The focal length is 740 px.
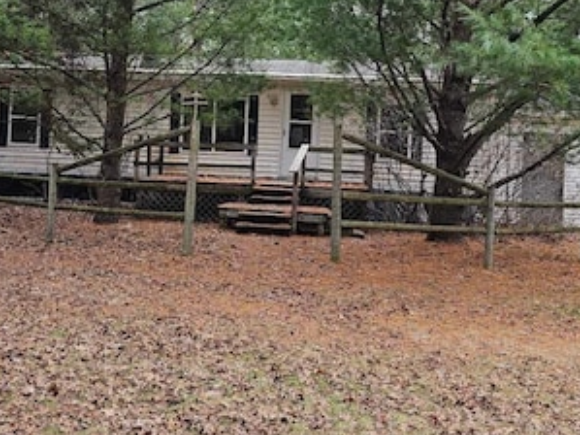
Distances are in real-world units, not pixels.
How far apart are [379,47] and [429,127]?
185 centimetres

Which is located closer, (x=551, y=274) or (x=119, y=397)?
(x=119, y=397)

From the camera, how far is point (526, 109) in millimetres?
9877

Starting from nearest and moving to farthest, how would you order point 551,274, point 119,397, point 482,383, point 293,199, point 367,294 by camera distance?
point 119,397 → point 482,383 → point 367,294 → point 551,274 → point 293,199

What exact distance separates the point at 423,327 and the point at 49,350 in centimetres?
319

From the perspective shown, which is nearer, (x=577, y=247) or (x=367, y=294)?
(x=367, y=294)

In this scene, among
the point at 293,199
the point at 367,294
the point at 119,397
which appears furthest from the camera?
the point at 293,199

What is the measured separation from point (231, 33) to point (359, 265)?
345cm

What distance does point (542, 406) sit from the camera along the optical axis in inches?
189

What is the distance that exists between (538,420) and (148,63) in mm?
8478

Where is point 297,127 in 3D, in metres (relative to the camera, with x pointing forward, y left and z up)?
(15.41, -0.15, 1.90)

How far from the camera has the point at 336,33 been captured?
28.0 feet

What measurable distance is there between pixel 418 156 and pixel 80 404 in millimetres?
11382

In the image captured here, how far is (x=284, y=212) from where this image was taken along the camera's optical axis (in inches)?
471

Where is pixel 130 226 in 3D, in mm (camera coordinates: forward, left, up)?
(11578, 2508, -126)

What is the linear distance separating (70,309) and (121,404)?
2279 millimetres

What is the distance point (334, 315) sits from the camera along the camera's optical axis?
6883mm

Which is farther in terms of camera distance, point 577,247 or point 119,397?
point 577,247

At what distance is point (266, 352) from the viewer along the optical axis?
5518 mm

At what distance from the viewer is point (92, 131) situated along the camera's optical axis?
583 inches

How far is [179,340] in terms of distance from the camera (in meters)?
5.65

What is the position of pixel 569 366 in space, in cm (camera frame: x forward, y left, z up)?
(581, -202, -106)

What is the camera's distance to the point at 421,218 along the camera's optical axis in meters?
13.9
